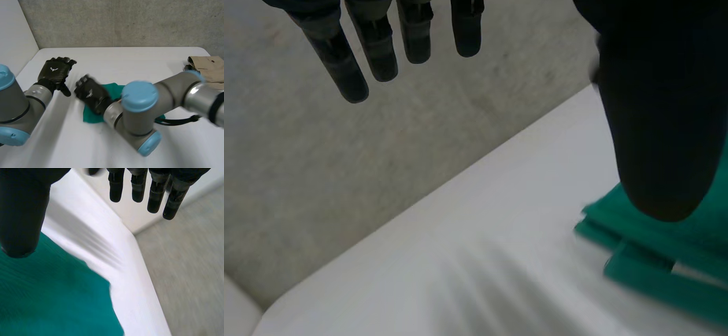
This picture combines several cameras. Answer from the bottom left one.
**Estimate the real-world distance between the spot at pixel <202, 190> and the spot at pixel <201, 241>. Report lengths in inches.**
I'd say 11 in.

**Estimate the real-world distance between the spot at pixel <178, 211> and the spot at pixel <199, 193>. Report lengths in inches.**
I'd say 5 in.

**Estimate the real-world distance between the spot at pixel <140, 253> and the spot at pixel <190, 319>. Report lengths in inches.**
I'd say 15 in.

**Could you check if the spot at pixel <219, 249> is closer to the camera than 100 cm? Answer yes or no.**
Yes

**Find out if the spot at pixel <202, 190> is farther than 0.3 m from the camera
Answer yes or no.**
Yes

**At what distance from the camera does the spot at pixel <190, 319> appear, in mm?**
530 mm.

